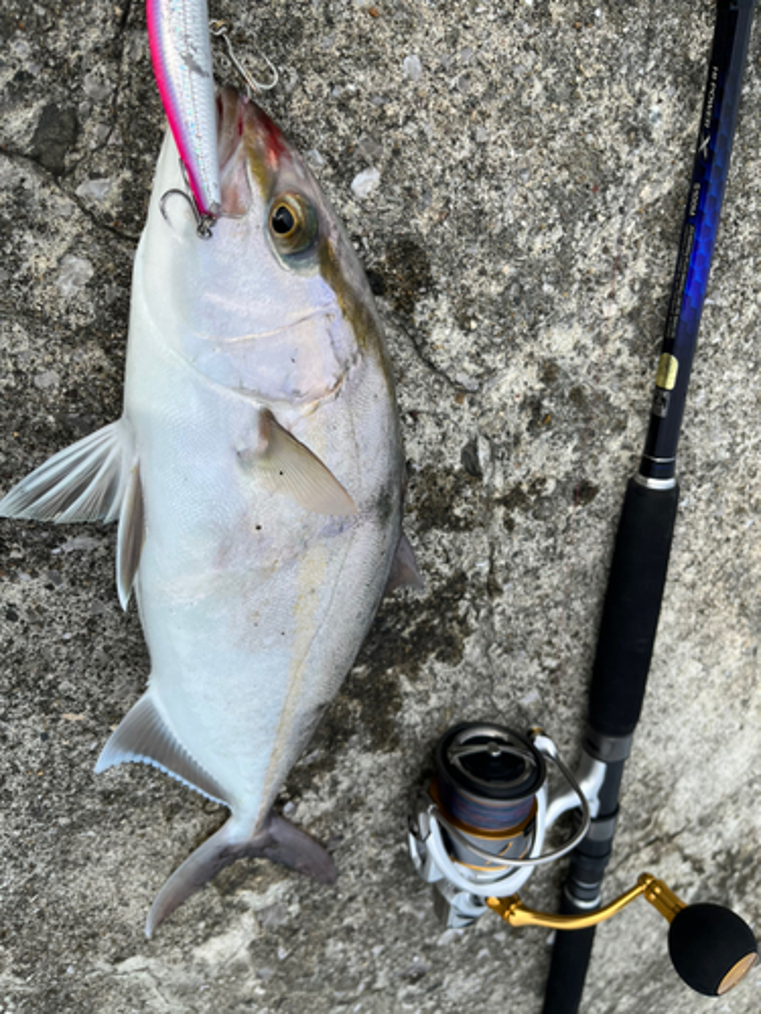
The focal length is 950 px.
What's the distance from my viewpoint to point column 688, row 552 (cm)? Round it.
Roughly 55 cm from the viewpoint.
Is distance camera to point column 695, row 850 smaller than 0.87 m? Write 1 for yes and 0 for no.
1
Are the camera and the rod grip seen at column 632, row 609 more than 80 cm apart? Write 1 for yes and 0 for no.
0
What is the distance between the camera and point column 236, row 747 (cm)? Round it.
It's roughly 42 cm from the lens.
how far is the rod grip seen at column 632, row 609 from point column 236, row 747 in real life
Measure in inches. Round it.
Close to 9 in.
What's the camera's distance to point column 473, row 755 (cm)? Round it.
Point column 473, row 755 sits about 51 cm away.
